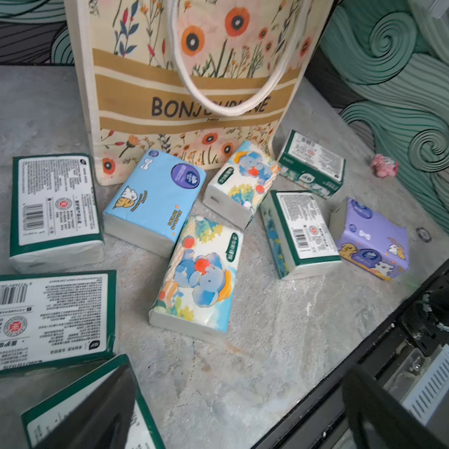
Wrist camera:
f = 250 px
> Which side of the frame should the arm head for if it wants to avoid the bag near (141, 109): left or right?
right
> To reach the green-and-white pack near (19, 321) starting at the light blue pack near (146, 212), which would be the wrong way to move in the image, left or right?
right
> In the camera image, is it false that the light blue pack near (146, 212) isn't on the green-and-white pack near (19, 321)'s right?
yes
